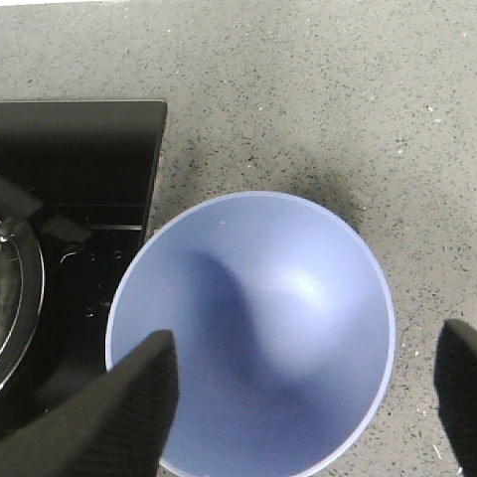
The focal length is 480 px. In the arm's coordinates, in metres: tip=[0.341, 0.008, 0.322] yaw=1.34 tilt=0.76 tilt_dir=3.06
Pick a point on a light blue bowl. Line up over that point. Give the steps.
Light blue bowl: pixel (250, 328)
Going straight down, the gripper lands at: (350, 396)
Gap right in the picture ≈ -0.064 m
Gap up in the picture ≈ 0.046 m
Picture right, in the arm's axes = (cos(yaw), sin(yaw)) = (cos(1.34), sin(1.34)) = (0.229, 0.973)
Picture up, in the arm's axes = (-sin(yaw), cos(yaw)) = (-0.973, 0.229)
Move = gap right × picture right + gap up × picture up = -0.064 × (0.229, 0.973) + 0.046 × (-0.973, 0.229) = (-0.059, -0.052) m
New position = tip + move = (0.341, 0.008) + (-0.059, -0.052) = (0.282, -0.044) m
Distance to move = √((-0.059)² + (-0.052)²) = 0.079 m
Already lined up (within 0.02 m)? 0.079 ≥ 0.02, so no
